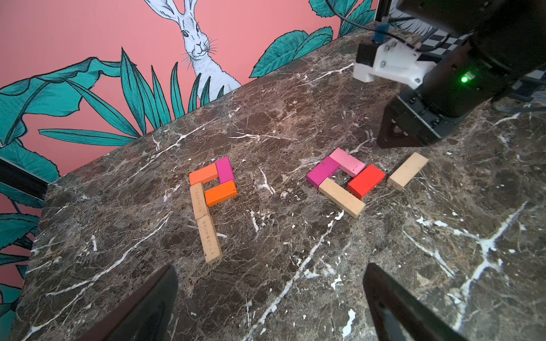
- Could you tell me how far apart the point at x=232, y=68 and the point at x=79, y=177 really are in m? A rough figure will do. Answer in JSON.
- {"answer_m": 0.49}
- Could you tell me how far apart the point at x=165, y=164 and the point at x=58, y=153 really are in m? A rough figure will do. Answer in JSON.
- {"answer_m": 0.30}
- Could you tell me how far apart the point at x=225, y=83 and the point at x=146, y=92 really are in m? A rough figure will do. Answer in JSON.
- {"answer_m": 0.22}
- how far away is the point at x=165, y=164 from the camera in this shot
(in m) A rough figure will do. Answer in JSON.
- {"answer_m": 0.46}
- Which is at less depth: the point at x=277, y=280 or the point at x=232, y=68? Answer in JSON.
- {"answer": "point at x=277, y=280"}
